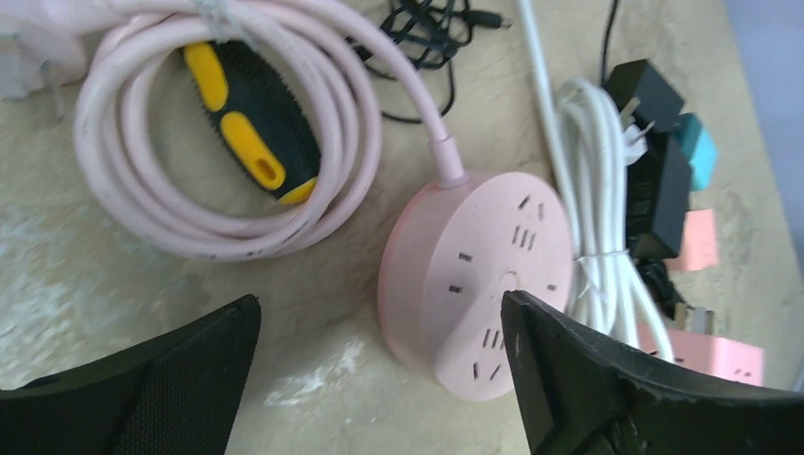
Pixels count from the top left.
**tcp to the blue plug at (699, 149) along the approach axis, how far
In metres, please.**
Around 0.153 m forward.

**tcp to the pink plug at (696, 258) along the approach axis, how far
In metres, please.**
Around 0.090 m forward.

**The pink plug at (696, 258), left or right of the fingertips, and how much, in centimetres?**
Estimate: 20.7 cm to the right.

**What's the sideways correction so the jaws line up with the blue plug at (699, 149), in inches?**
Should be 8.5 in to the right.

